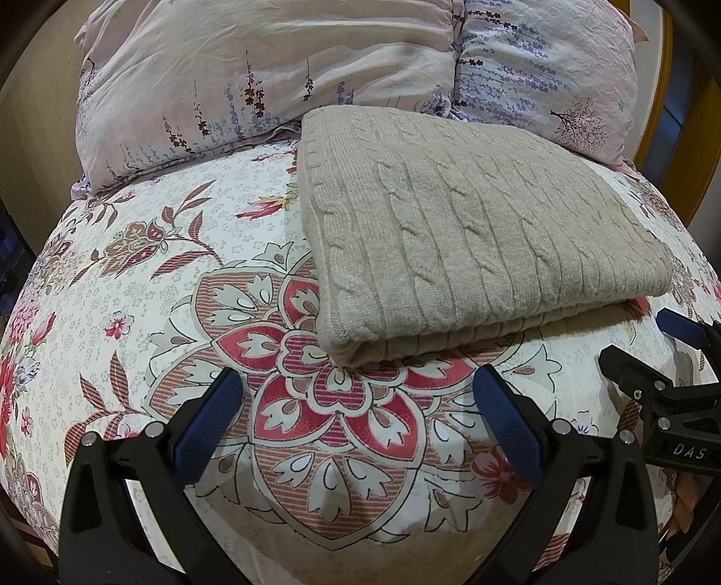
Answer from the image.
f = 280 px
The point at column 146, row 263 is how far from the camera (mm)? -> ~161 millimeters.
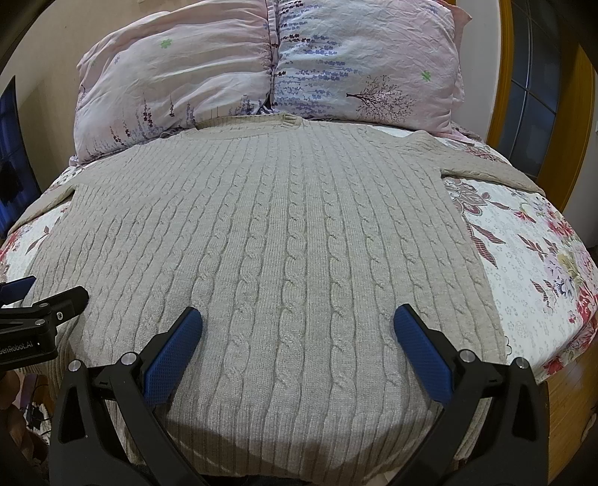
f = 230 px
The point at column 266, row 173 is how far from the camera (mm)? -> ~198 millimeters.
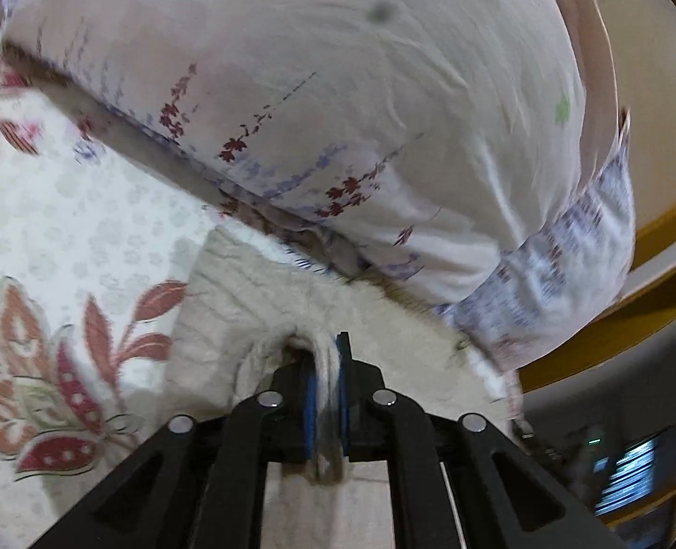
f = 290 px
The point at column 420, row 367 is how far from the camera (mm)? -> ~269 millimeters.
